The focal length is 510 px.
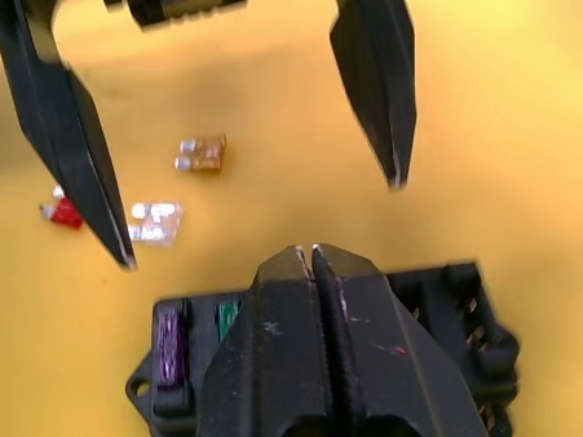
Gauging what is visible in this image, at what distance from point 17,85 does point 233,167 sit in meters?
0.09

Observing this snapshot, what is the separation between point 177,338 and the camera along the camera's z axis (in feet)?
0.43

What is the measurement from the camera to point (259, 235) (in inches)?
6.80

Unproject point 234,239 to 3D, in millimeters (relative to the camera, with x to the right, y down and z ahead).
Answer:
(-19, 7, 172)

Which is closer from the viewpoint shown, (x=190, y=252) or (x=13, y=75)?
(x=13, y=75)

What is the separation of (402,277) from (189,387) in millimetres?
63

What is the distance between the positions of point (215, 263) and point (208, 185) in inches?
1.35

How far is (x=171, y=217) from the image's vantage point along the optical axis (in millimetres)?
177

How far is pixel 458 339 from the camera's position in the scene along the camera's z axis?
0.425ft

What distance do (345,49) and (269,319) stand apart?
0.10 m

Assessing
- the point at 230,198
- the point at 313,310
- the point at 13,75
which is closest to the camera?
the point at 313,310

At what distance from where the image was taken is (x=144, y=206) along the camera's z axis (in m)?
0.18

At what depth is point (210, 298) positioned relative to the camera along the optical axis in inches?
5.52

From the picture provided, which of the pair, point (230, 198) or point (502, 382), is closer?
point (502, 382)

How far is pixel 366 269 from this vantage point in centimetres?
8.1

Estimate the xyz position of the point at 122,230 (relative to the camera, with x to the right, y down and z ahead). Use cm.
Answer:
(-4.1, 0.3, 12.1)

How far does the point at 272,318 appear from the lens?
0.226 ft

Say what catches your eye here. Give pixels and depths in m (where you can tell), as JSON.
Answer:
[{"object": "tiny pale clear fuse", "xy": [154, 223]}, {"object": "orange fuse", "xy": [202, 153], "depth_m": 0.193}]
